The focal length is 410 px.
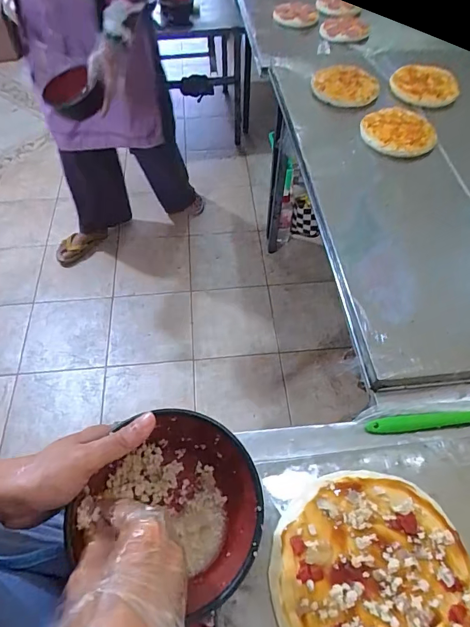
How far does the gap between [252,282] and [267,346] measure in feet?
0.92

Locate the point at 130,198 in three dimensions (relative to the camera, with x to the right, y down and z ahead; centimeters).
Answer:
(-48.2, -52.9, 190.1)

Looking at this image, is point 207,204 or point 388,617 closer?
point 388,617

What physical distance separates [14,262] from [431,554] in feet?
5.66

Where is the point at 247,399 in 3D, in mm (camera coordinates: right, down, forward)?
(40, 282, 1351)

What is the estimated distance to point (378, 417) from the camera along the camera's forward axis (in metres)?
0.54

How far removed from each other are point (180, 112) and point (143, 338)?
1165mm

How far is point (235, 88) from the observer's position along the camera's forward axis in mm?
1751

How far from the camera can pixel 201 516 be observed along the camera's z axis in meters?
0.36

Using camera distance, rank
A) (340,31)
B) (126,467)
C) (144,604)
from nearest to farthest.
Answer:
(144,604), (126,467), (340,31)

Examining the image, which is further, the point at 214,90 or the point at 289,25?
the point at 214,90

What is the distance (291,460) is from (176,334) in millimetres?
1021

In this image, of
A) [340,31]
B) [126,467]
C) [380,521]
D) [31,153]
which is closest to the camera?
[126,467]

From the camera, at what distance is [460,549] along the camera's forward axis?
0.42 m

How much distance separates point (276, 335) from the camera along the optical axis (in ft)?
4.74

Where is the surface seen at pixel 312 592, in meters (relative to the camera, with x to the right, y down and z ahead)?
(0.075, 0.269, 0.399)

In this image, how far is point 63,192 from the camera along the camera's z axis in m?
1.81

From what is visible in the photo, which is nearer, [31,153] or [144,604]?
[144,604]

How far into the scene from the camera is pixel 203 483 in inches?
14.64

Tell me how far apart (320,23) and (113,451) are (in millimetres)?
1384

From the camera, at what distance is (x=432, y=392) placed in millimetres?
572

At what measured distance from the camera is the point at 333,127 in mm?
833

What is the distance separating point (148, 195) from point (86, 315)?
0.65 m
